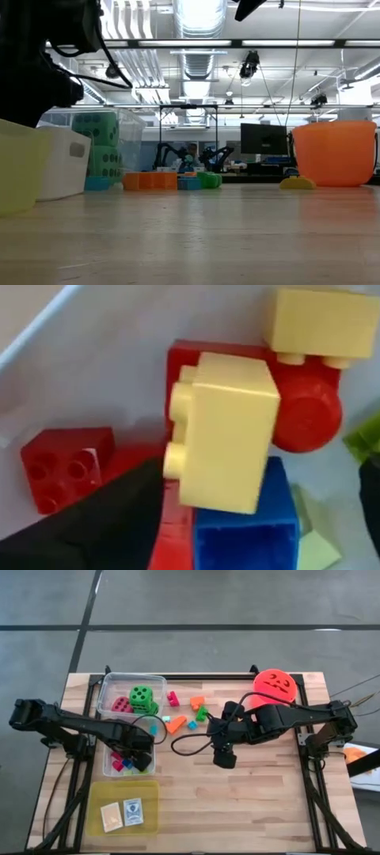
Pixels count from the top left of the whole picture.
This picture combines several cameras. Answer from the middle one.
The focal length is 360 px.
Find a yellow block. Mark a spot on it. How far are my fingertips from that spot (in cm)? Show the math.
Where the fingertips would meet: pixel (260, 468), depth ≈ 11.0 cm
Yellow block: pixel (221, 434), depth ≈ 9.0 cm
Ahead = object depth - fingertip depth = 9.0 - 11.0 = -2.0 cm
Right of the fingertips ≈ -1.1 cm
Down from the fingertips ≈ -1.2 cm
Straight-line distance = sqrt(ahead^2 + right^2 + down^2) = sqrt((-2.0)^2 + (-1.1)^2 + (-1.2)^2) = 2.6 cm
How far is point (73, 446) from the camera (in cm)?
14.1
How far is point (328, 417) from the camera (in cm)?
11.4
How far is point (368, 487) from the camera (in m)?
0.097
